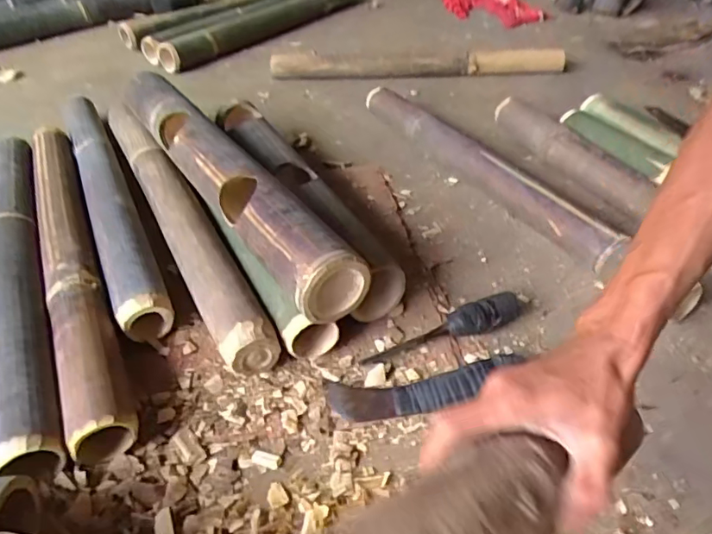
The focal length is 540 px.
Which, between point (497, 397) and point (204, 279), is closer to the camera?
point (497, 397)

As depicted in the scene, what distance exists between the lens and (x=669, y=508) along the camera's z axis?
1.530 ft

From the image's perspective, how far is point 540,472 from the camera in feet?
0.938

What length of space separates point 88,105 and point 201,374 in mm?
704

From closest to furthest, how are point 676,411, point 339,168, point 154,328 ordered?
1. point 676,411
2. point 154,328
3. point 339,168

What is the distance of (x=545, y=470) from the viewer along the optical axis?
28.9 centimetres

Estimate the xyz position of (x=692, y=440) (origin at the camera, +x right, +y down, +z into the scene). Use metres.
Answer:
(0.320, 0.165, 0.510)

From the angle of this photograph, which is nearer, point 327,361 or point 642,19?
point 327,361

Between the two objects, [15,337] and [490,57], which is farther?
[490,57]

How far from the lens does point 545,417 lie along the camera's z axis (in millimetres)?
304

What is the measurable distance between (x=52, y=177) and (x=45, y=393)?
0.402 m

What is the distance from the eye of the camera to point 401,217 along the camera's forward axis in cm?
77.9

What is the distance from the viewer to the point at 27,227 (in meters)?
0.715

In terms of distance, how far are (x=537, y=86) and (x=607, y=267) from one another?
21.18 inches

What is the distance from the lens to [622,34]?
1218 millimetres

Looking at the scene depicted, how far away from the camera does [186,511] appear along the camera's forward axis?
1.551 ft

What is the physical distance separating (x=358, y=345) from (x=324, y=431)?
0.113 meters

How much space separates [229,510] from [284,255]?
23.0cm

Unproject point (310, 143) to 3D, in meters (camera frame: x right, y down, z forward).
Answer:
(-0.079, -0.213, 0.934)

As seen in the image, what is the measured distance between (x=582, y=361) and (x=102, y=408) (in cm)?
39.5

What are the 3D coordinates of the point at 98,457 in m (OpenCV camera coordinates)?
(-0.229, 0.170, 0.489)

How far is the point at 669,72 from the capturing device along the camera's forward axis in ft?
3.538

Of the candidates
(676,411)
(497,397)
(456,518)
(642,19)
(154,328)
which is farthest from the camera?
(642,19)
